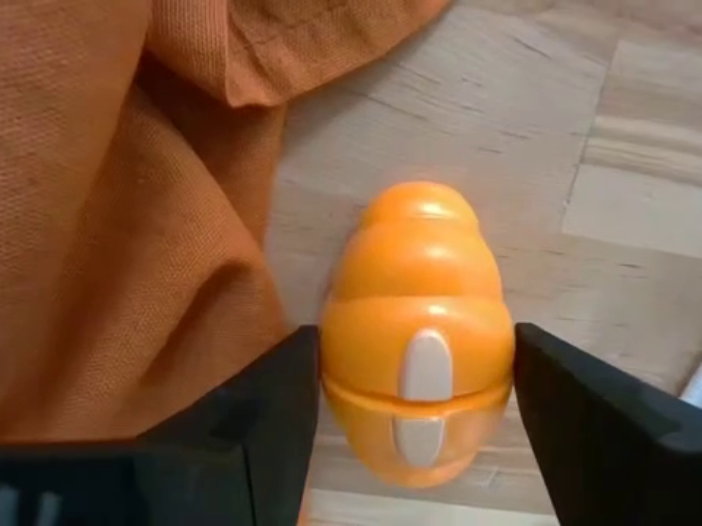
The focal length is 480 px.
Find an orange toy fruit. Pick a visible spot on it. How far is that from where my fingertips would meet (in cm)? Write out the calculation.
Where the fingertips would meet: pixel (425, 343), depth: about 10.9 cm
Orange toy fruit: pixel (416, 330), depth: about 9.1 cm
Forward = object depth - fingertip depth = 9.1 - 10.9 = -1.8 cm
Right of the fingertips: about -0.3 cm
Down from the fingertips: about -0.6 cm
Straight-line distance = sqrt(forward^2 + right^2 + down^2) = sqrt((-1.8)^2 + (-0.3)^2 + (-0.6)^2) = 1.9 cm
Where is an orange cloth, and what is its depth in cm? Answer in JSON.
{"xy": [94, 108], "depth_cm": 6.2}
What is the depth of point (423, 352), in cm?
9.0
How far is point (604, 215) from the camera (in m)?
0.114
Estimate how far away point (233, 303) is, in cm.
10.6
